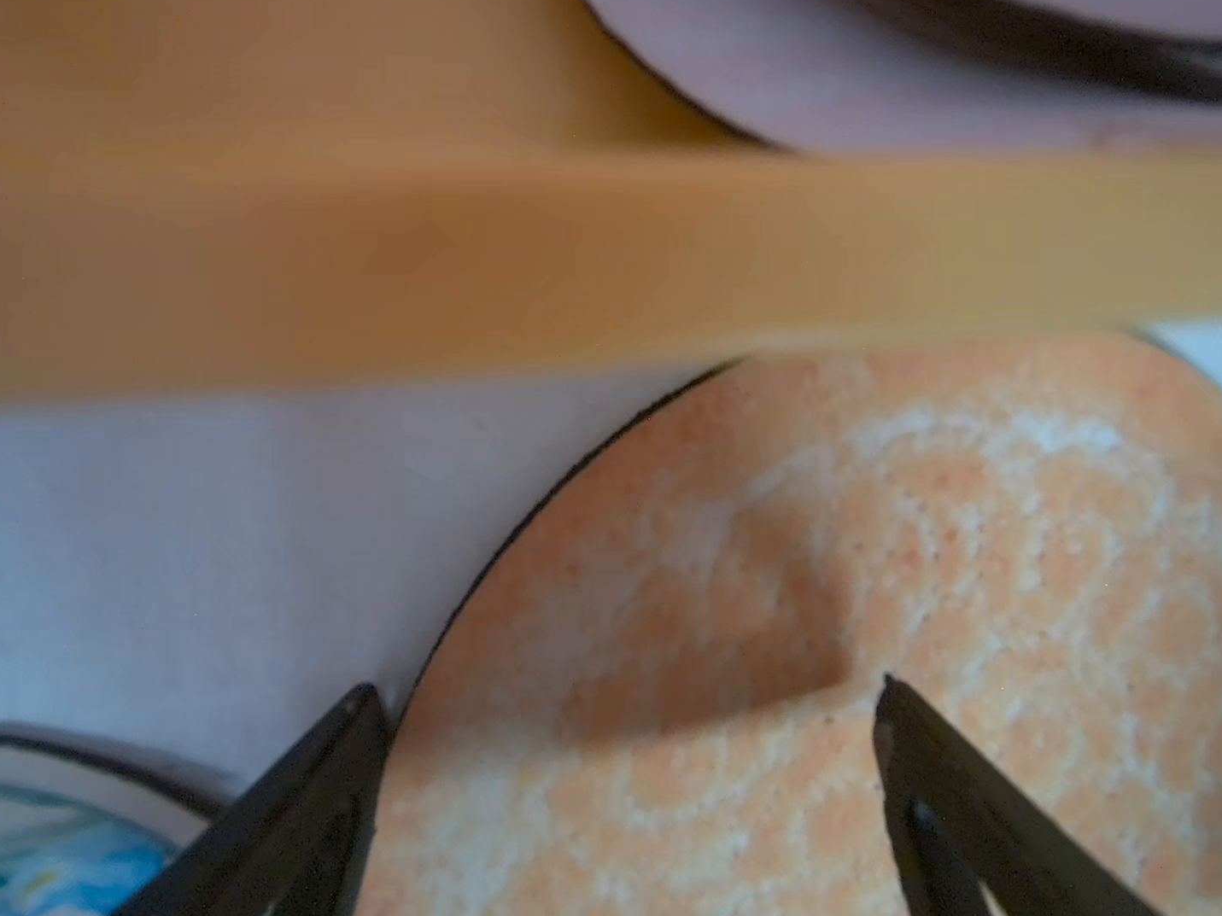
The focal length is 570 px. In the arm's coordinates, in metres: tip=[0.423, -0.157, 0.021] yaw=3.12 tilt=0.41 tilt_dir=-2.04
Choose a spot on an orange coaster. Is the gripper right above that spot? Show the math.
Orange coaster: at (1030, 527)
Where the gripper would land: (618, 702)
Gap right in the picture ≈ 0.080 m
Gap up in the picture ≈ 0.025 m
Picture right, in the arm's axes = (cos(yaw), sin(yaw)) = (cos(3.12), sin(3.12)) = (-1.000, 0.022)
Picture up, in the arm's axes = (-sin(yaw), cos(yaw)) = (-0.022, -1.000)
Move = gap right × picture right + gap up × picture up = 0.080 × (-1.000, 0.022) + 0.025 × (-0.022, -1.000) = (-0.081, -0.023) m
New position = tip + move = (0.423, -0.157) + (-0.081, -0.023) = (0.342, -0.180) m
Distance to move = √((-0.081)² + (-0.023)²) = 0.084 m
Lined up (within 0.02 m)? 0.084 ≥ 0.02, so no
